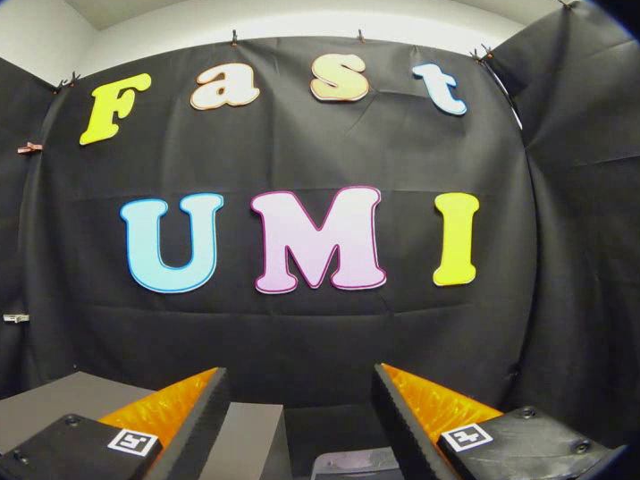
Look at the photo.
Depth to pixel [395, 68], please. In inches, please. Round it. 34in
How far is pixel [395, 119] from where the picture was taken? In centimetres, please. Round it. 83cm
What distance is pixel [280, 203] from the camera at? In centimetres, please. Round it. 79cm
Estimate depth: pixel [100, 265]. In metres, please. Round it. 0.74m
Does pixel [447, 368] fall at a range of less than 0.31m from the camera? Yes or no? No
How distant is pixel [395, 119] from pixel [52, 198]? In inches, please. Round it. 50in
